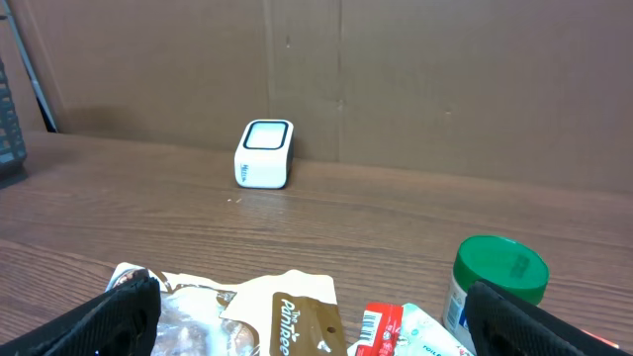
- Up/down to aim the gripper at the barcode seen at (372, 316) (camera frame): Down.
- the dark green ribbed cap seen at (497, 260) horizontal offset from tool tip: Right by 14.7 centimeters.
- end effector approach distance the barcode seen at (372, 316): 12.7 centimeters.
- L/R of the barcode seen at (372, 316) w.r.t. gripper: Right.
